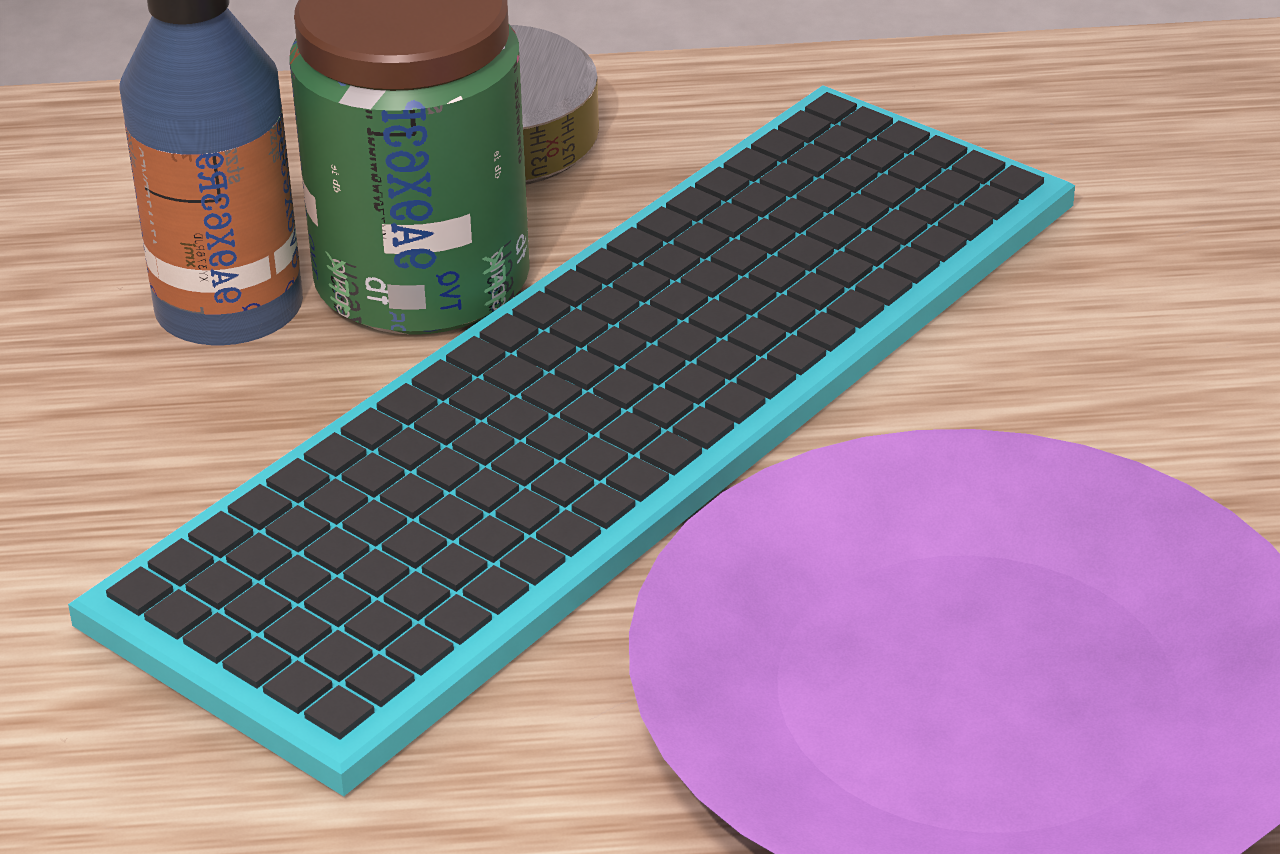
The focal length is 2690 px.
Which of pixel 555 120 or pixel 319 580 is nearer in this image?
pixel 319 580

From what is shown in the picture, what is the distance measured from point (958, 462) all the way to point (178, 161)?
0.310 meters

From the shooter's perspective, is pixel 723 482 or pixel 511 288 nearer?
pixel 723 482

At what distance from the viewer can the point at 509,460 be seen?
969 millimetres

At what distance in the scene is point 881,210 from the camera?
1.093 m

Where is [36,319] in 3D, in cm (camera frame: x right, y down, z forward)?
(-24.0, -4.3, 107.1)

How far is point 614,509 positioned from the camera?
0.946 meters

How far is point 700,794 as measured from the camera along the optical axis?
83.0cm

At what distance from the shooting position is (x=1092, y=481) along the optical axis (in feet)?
3.127

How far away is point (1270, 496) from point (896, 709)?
18.2 cm

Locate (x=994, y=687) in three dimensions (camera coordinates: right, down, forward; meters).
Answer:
(0.117, 0.086, 0.891)

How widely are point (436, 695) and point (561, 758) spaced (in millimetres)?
46

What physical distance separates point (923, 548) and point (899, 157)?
0.785 ft

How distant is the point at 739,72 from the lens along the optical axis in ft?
3.982

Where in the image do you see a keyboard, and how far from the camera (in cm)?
(562, 434), 98.0 cm

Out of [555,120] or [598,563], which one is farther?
[555,120]

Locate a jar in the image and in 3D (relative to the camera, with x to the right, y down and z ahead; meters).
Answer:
(411, 159), at (-0.085, -0.100, 1.002)

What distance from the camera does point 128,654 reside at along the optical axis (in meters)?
0.908

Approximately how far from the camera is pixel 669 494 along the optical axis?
957 millimetres
